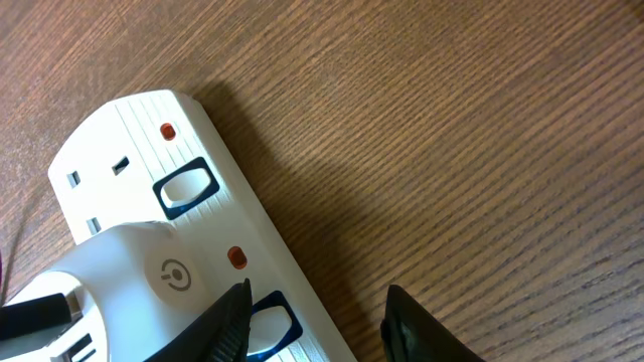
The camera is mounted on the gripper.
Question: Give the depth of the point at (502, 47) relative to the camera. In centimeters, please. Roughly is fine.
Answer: About 10 cm

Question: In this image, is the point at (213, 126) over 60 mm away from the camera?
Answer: Yes

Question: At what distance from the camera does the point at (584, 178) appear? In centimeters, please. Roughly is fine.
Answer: About 9 cm

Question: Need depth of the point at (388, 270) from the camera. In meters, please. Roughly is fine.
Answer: About 0.11 m

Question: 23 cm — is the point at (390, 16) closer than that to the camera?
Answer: Yes

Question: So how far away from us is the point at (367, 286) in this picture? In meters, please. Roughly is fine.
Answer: About 0.11 m

